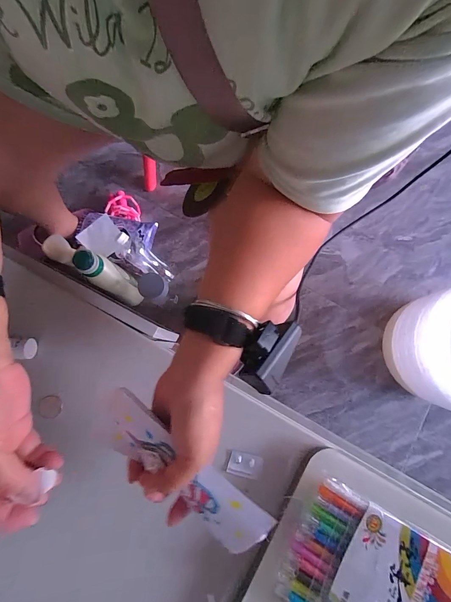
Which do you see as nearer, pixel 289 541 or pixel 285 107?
pixel 285 107

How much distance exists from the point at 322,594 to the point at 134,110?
1.549 ft

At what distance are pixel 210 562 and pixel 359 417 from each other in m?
0.526

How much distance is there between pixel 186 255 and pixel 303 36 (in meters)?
0.636

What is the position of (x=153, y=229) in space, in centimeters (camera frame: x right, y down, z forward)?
(-17.1, -17.1, 69.8)

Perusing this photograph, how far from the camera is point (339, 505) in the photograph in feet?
0.955

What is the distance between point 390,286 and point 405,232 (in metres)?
0.157

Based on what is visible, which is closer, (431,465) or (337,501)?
(337,501)

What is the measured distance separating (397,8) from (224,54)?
0.089 meters

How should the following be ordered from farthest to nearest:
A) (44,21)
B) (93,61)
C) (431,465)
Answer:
(431,465)
(93,61)
(44,21)

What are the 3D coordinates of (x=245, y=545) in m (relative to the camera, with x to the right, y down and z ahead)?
(0.016, 0.195, 0.235)

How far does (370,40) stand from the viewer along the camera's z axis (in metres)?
0.138

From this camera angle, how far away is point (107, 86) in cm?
23.6

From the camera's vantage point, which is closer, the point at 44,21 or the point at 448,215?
the point at 44,21

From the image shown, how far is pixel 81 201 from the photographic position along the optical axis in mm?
771

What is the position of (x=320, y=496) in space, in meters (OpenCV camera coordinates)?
(0.096, 0.196, 0.295)

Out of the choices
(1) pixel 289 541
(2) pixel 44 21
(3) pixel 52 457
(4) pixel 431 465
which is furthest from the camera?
(4) pixel 431 465

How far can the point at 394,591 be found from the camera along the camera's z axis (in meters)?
0.276

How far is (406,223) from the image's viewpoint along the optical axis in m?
0.785

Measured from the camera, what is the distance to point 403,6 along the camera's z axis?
12.2 cm

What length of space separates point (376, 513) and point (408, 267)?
662mm

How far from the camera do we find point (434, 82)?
14.5 centimetres

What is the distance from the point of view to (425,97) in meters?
0.152
